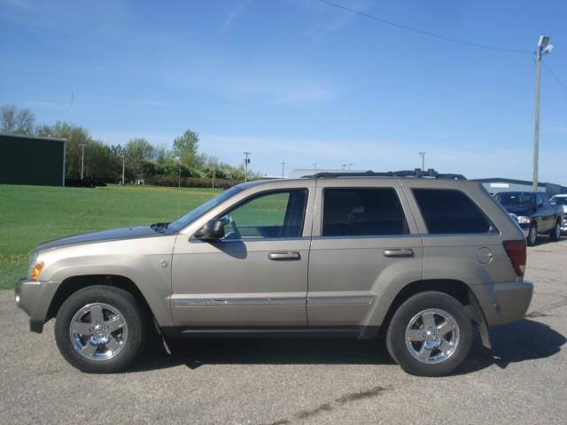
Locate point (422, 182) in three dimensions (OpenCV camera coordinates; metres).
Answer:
(1.39, -0.30, 5.44)

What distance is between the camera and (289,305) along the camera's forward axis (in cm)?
494

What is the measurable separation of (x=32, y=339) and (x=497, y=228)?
503cm

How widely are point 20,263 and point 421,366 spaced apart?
929cm

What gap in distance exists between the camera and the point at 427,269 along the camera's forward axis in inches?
199

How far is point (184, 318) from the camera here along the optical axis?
4.94 m

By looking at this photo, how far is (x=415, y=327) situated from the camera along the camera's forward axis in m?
5.12

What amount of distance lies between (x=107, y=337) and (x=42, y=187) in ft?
173

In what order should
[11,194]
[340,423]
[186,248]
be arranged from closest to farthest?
[340,423] → [186,248] → [11,194]

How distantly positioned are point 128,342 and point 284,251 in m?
1.66

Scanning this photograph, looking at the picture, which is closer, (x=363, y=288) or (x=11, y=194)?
(x=363, y=288)

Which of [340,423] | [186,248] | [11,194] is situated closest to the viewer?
[340,423]

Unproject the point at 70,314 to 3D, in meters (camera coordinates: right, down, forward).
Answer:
(-1.94, 0.93, 4.91)

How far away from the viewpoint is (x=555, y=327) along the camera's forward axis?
7.03 metres

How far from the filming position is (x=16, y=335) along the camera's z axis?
19.9 feet

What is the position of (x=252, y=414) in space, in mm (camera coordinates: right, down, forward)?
(-242, 1554, 4152)

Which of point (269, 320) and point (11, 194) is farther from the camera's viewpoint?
point (11, 194)

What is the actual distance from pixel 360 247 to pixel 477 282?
1.16m

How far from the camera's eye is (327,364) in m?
5.40

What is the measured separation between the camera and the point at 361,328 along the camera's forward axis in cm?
507

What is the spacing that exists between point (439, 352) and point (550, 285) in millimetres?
6252

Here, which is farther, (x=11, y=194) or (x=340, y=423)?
(x=11, y=194)

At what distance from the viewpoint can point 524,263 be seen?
5.26 m
